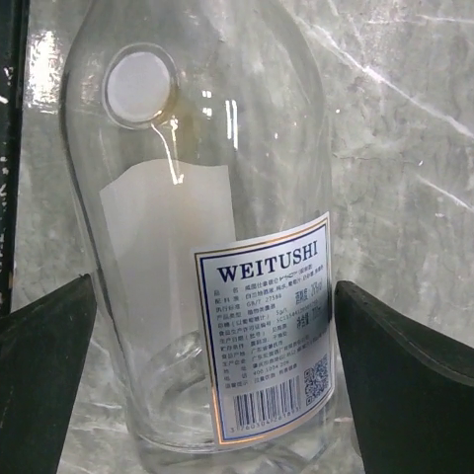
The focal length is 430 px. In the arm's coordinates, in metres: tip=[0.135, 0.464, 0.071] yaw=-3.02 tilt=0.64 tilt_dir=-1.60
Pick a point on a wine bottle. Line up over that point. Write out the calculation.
Wine bottle: pixel (195, 114)
Where the gripper would land: (213, 288)
Offset right in the image: about -0.004 m
Offset up in the image: about 0.060 m
Image right, in the arm's axes = (cos(yaw), sin(yaw)) = (cos(-3.02), sin(-3.02)) = (-0.993, -0.121)
Image up, in the arm's axes = (-sin(yaw), cos(yaw)) = (0.121, -0.993)
Move = offset right * image right + offset up * image up = -0.004 * (-0.993, -0.121) + 0.060 * (0.121, -0.993) = (0.011, -0.059) m
Target = tip + move = (0.135, 0.464) + (0.011, -0.059) = (0.146, 0.405) m
Length of the move = sqrt(0.011^2 + (-0.059)^2) = 0.060 m
Already lined up (within 0.02 m)? 0.060 >= 0.02, so no
